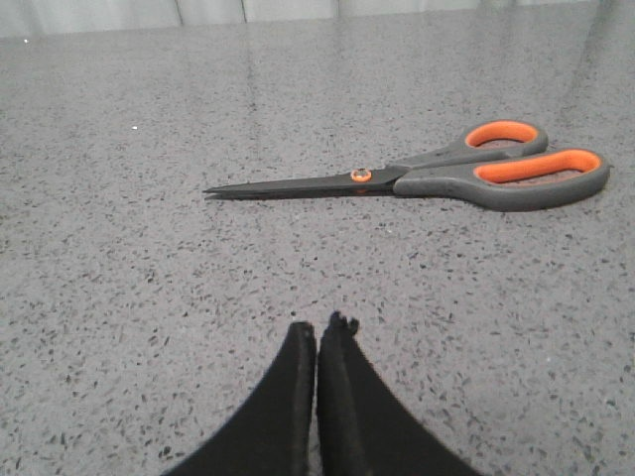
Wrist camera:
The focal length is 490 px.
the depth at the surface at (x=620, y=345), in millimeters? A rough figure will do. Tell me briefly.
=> Close to 166 mm.
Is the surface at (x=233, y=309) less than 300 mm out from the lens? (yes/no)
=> Yes.
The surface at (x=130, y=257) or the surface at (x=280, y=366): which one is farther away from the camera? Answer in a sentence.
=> The surface at (x=130, y=257) is further.
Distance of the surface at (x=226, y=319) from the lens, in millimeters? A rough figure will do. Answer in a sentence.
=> It's 184 mm away.
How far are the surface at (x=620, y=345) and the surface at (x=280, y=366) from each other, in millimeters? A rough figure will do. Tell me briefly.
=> Just about 133 mm.
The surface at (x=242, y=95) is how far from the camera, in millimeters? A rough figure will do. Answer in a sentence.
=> The depth is 374 mm.
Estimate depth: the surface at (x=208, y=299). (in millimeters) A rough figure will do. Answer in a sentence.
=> The camera is 193 mm from the surface at (x=208, y=299).
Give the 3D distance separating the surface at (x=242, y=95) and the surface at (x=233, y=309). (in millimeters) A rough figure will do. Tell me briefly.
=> About 227 mm.
